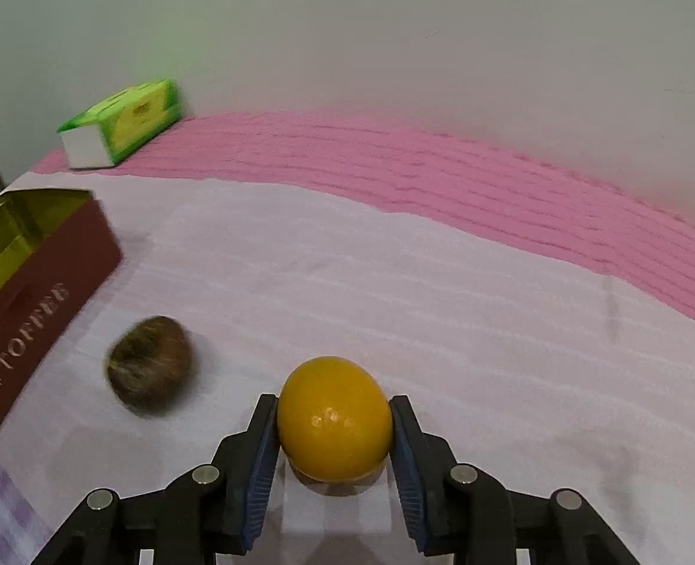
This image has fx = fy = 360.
camera range to the wrinkled dark brown fruit (m) ... 0.12
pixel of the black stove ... black stove not found
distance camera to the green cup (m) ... not in the image
